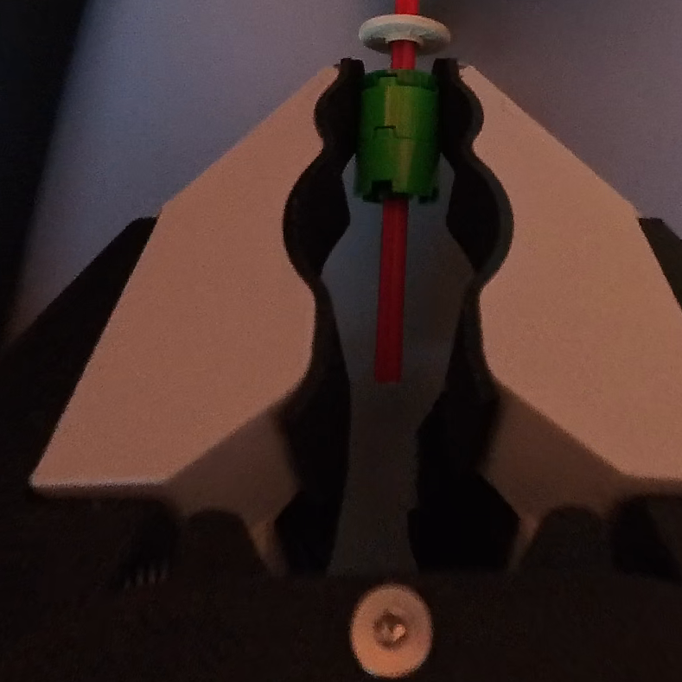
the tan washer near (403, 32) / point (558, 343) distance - 7 cm
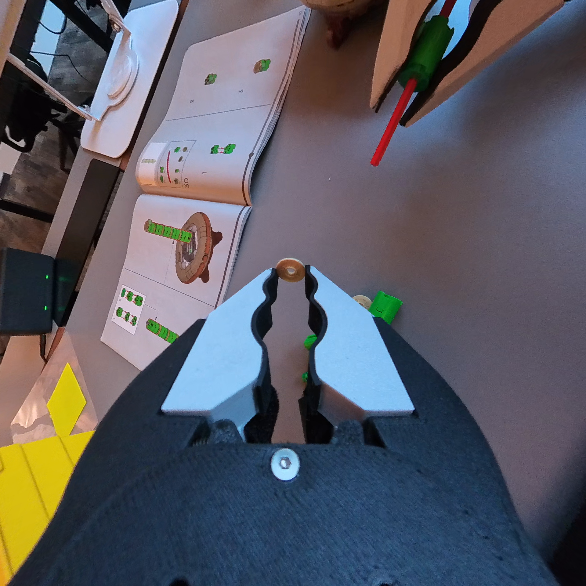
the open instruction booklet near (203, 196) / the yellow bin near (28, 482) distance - 27 cm
